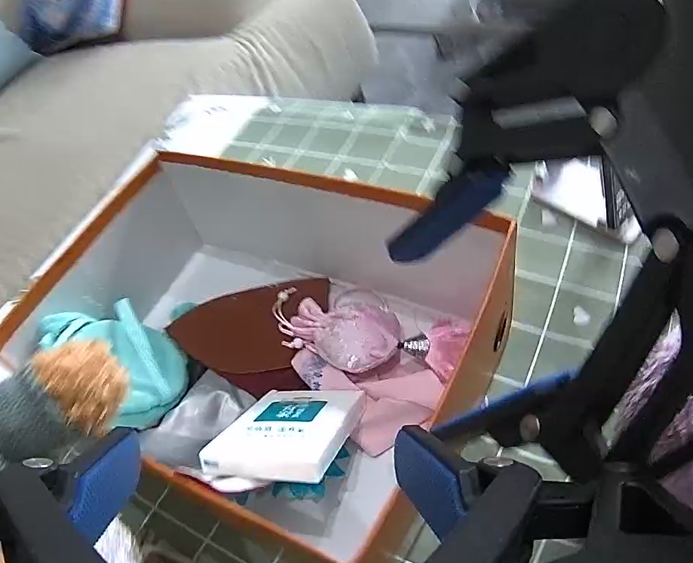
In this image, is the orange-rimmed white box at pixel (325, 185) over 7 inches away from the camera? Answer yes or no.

Yes.

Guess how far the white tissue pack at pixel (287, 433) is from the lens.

The camera is 11.6 inches from the white tissue pack at pixel (287, 433).

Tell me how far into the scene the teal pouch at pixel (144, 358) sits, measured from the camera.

14.0 inches.

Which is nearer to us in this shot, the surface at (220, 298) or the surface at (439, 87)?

The surface at (220, 298) is nearer.

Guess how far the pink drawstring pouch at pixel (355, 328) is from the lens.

Roughly 14.6 inches from the viewpoint.

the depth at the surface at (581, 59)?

Its depth is about 5.6 inches.

